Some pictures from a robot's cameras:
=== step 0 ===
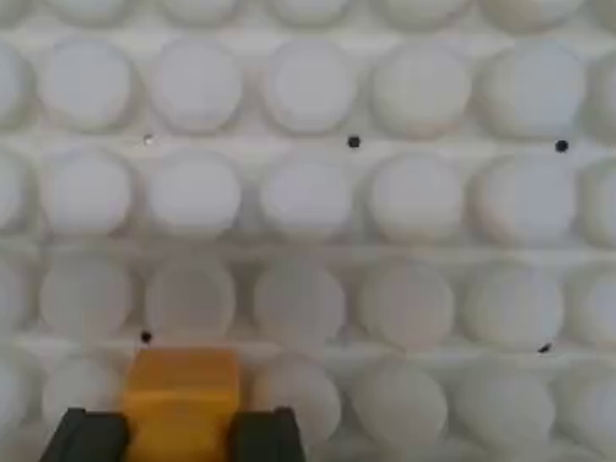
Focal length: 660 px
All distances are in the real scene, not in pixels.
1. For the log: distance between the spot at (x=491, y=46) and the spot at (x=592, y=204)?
0.053 m.
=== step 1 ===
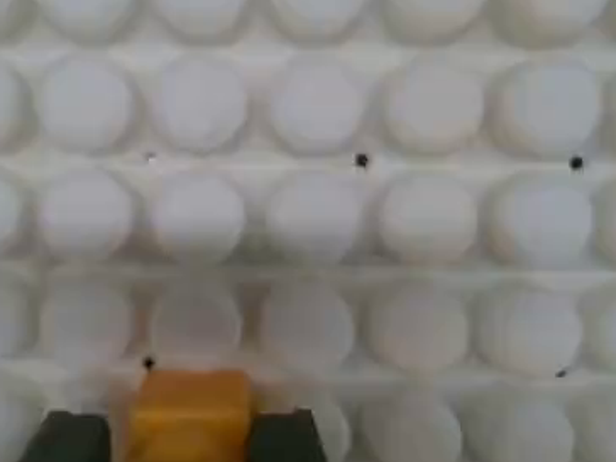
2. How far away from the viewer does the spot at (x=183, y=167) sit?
0.182 m.
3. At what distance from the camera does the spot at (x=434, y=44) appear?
0.185 m.
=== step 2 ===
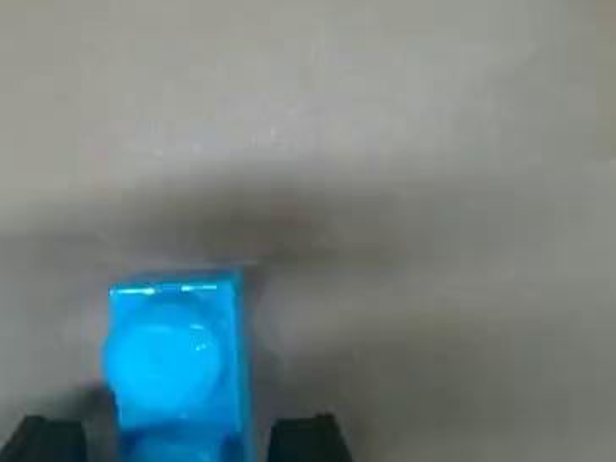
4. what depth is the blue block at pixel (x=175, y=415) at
0.149 m.
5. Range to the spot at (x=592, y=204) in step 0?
0.198 m.
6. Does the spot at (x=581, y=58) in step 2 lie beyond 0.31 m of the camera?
Nope.
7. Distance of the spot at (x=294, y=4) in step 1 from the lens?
0.176 m.
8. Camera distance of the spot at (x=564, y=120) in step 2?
0.197 m.
